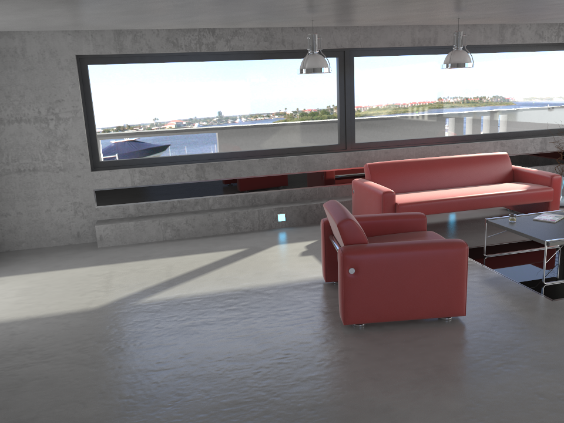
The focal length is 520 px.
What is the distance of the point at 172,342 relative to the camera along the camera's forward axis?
4.14 m

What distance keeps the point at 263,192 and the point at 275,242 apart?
1.13 m

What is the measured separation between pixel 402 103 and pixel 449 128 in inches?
36.4

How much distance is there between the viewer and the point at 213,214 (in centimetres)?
718

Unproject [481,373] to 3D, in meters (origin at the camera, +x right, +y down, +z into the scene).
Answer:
(1.34, 1.09, 3.48)

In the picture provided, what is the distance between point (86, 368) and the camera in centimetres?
380

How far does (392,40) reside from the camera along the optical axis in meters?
7.61

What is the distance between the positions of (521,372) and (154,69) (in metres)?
5.73

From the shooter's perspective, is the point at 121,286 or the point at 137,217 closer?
the point at 121,286

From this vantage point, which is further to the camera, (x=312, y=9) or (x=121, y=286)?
(x=121, y=286)

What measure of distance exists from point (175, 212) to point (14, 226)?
2.09 meters

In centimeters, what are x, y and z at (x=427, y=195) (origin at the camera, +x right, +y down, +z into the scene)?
(187, -21, 667)

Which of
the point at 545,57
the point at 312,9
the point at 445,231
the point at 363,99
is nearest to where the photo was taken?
the point at 312,9

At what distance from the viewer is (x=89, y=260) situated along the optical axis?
6366mm

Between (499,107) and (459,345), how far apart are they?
5747mm

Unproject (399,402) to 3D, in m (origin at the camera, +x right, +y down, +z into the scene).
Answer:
(0.73, 1.18, 3.21)

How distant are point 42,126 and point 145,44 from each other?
169cm

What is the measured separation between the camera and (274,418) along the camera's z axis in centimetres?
311

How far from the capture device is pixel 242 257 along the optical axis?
6192 mm

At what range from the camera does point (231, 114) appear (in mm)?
7423

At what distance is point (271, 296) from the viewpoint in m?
4.96

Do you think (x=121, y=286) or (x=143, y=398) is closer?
(x=143, y=398)

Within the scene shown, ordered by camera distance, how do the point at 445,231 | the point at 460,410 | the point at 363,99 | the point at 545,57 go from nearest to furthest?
the point at 460,410
the point at 445,231
the point at 363,99
the point at 545,57
